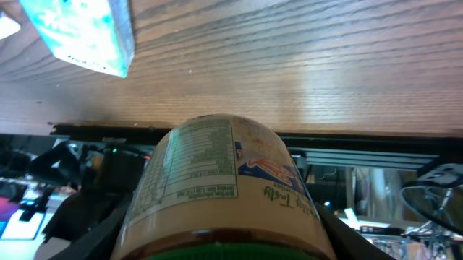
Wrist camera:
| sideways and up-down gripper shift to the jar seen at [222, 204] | Left: 0 cm, up: 3 cm. |
